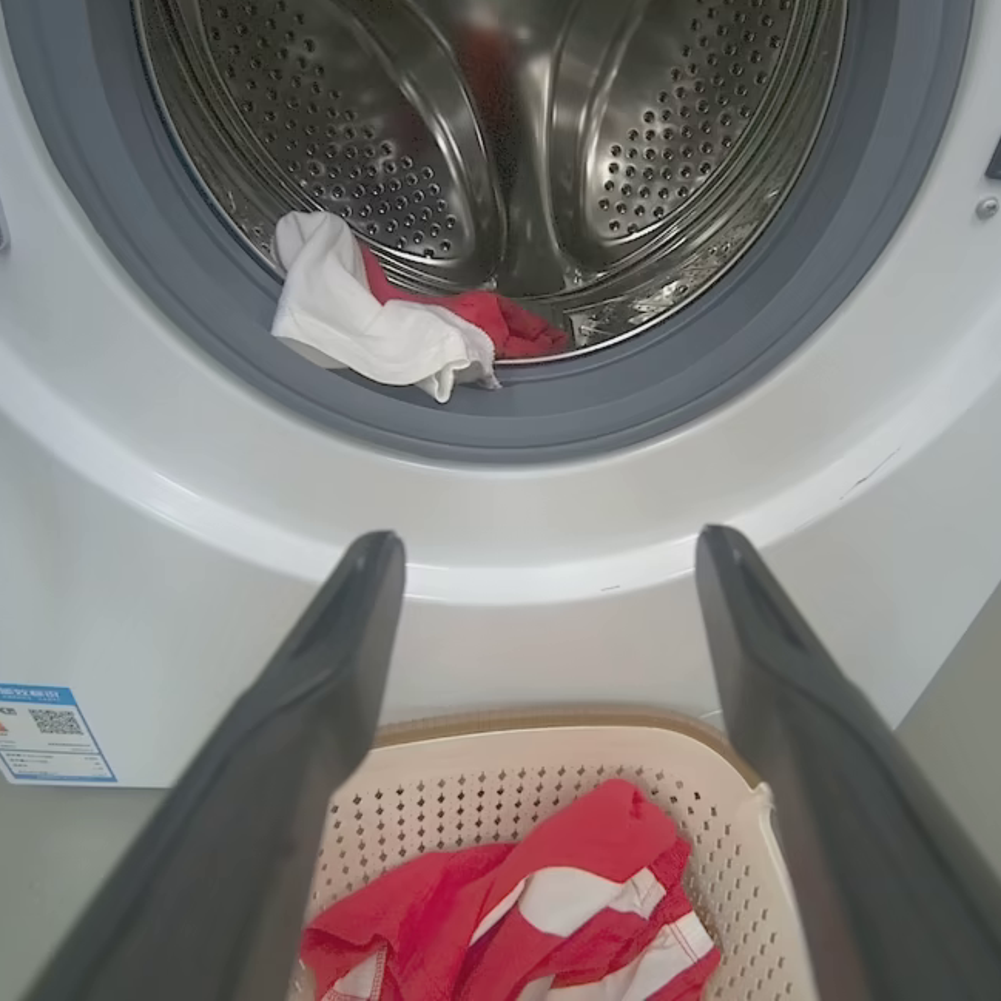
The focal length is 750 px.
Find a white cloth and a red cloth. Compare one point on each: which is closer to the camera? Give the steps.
White cloth: pixel (406, 343), depth ≈ 36.1 cm
Red cloth: pixel (557, 906), depth ≈ 39.7 cm
Compare the depths: 36.1 < 39.7
Closer to the camera: white cloth
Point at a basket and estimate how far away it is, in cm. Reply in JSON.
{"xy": [455, 787], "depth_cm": 45.5}
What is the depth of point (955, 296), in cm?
31.8
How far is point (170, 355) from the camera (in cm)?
31.9
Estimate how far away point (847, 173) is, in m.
0.292
